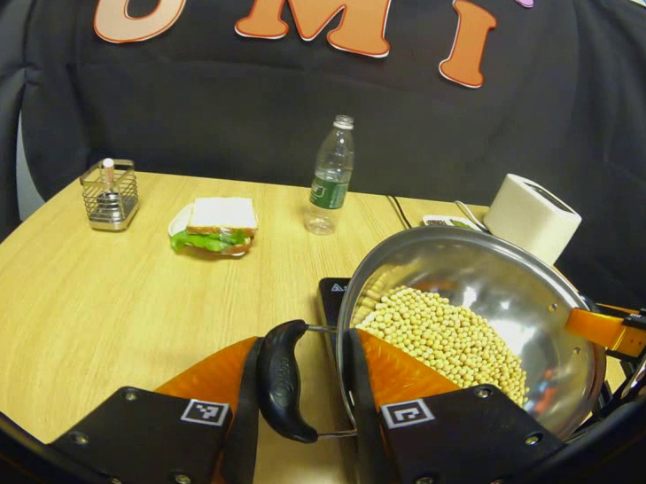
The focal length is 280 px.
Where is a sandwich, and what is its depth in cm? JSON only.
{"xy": [219, 231], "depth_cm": 41.7}
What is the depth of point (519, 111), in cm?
62.5
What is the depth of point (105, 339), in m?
0.23
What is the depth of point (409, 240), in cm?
23.8
